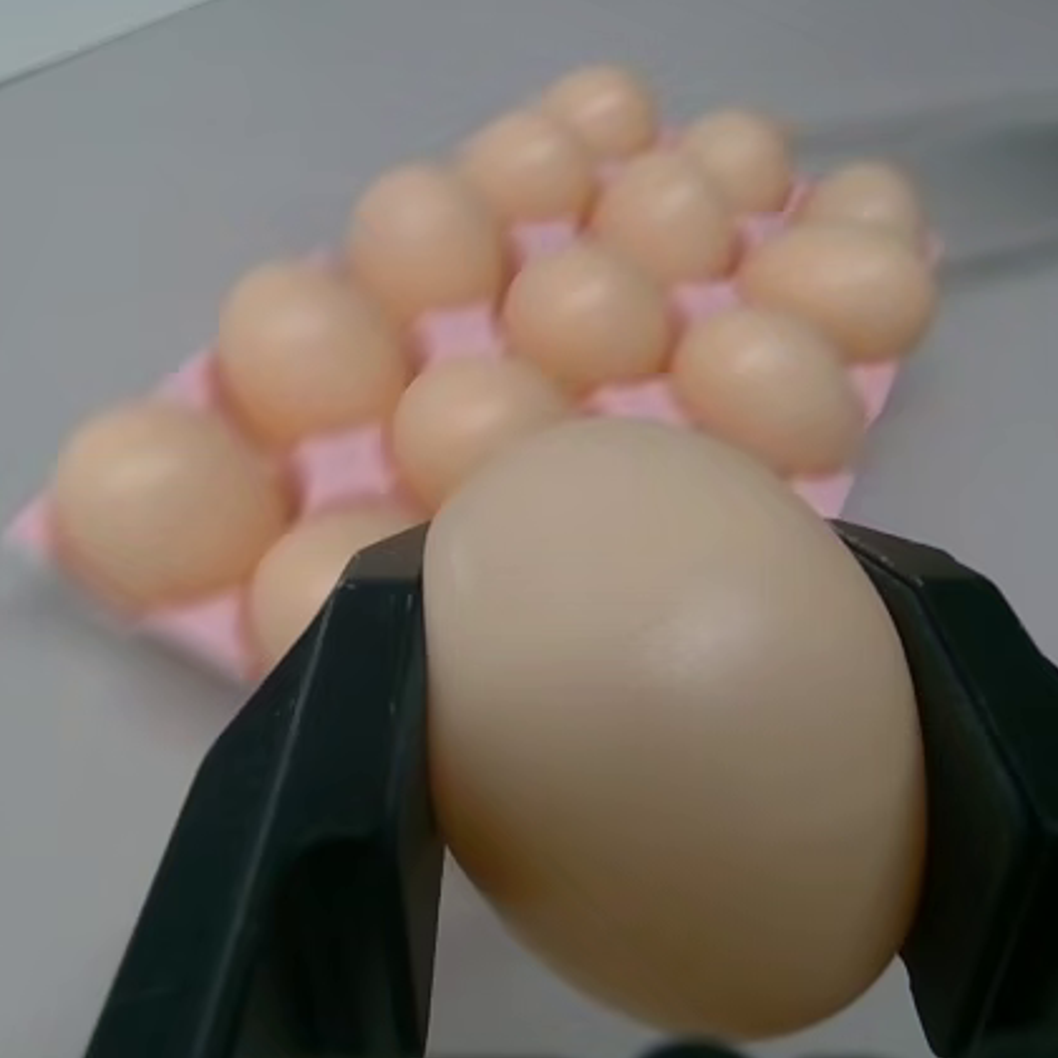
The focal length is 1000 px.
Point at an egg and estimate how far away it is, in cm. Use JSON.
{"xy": [170, 507], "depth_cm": 16.8}
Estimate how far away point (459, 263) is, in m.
0.227
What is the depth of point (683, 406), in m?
0.210
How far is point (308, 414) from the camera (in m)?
0.196
